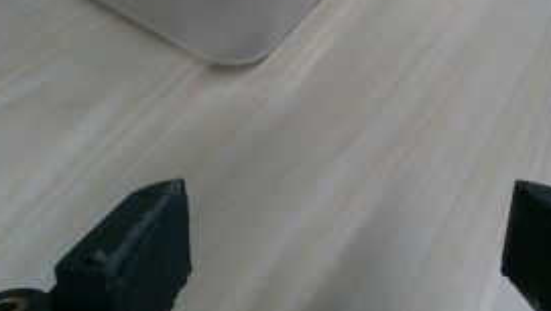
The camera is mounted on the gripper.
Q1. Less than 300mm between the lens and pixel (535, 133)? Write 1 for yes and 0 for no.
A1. 1

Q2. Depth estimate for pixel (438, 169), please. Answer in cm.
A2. Somewhere near 17cm.

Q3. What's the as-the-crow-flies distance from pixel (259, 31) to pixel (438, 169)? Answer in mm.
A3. 87mm

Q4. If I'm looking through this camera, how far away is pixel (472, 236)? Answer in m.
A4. Roughly 0.16m from the viewpoint.

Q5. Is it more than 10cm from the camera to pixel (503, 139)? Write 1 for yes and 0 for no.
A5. 1

